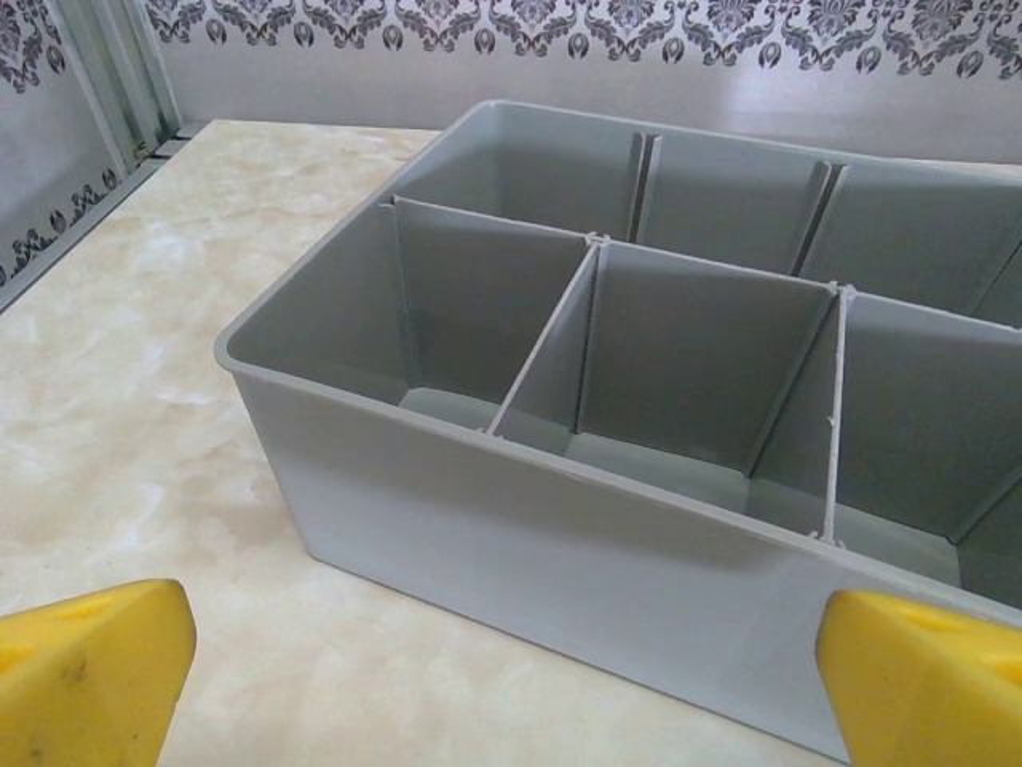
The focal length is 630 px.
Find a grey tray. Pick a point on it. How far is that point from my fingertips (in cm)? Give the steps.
Where the fingertips would meet: pixel (505, 618), depth ≈ 9.4 cm
Grey tray: pixel (527, 545), depth ≈ 13.6 cm
Forward = object depth − fingertip depth = 13.6 − 9.4 = 4.2 cm
Right of the fingertips ≈ 0.5 cm
Down from the fingertips ≈ 0.0 cm
Distance = √(forward² + right² + down²) = √(4.2² + 0.5² + 0.0²) = 4.2 cm
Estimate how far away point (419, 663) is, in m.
0.165
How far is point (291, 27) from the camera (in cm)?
41.0
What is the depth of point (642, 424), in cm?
20.4
